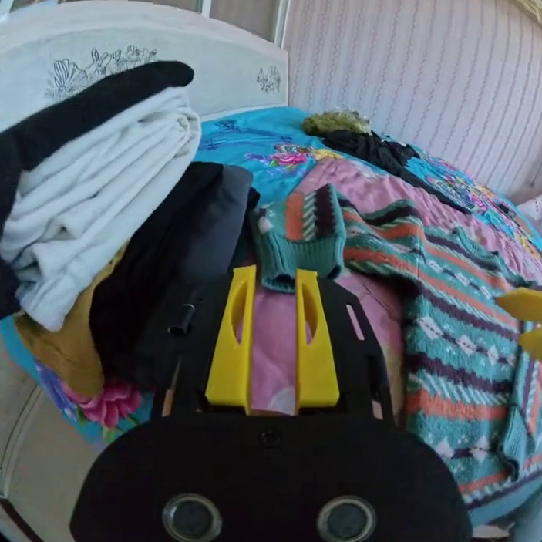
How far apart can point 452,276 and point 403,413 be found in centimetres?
27.6

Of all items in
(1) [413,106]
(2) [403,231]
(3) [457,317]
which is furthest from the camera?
(1) [413,106]

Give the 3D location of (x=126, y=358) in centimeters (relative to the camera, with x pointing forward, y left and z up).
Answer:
(16.1, 12.9, -7.8)

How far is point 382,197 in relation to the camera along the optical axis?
50.0cm

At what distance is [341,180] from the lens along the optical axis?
0.551 metres

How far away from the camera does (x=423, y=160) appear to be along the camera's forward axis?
1.067 metres

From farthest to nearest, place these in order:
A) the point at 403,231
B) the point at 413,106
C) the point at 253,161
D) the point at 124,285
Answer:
the point at 413,106
the point at 253,161
the point at 403,231
the point at 124,285

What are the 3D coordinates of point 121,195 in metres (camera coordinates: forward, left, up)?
(0.163, 0.136, 0.068)

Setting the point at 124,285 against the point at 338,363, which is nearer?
the point at 338,363

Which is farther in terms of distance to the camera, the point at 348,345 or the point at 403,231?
the point at 403,231

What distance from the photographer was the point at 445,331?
0.222m

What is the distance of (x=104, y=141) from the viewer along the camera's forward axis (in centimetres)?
13.9

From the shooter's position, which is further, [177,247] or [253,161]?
[253,161]

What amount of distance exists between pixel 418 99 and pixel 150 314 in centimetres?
214.2

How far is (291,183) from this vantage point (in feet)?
1.689

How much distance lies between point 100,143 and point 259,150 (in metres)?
0.601

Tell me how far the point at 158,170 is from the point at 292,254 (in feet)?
0.616

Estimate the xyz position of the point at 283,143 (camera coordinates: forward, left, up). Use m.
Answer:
(0.751, -0.044, 0.488)

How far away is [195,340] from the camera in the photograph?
0.078 meters

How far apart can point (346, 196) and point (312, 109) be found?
5.210 ft

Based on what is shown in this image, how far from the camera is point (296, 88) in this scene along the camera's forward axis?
4.693 feet

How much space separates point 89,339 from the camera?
5.55 inches

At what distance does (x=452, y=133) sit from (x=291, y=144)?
1641 mm
